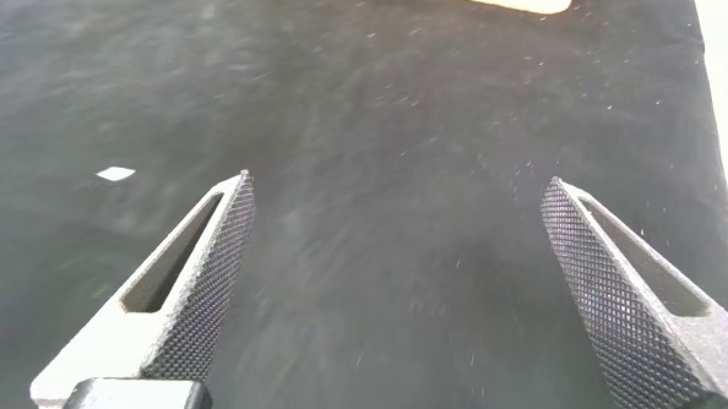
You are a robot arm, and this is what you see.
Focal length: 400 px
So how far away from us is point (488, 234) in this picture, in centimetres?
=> Roughly 29.2 cm from the viewpoint.
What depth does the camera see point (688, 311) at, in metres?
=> 0.083 m from the camera.
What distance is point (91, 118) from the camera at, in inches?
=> Point (91, 118) sits about 13.1 in away.
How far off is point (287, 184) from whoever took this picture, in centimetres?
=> 30.8 cm, roughly.
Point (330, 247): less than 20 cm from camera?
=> Nope
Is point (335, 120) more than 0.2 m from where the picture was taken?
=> Yep
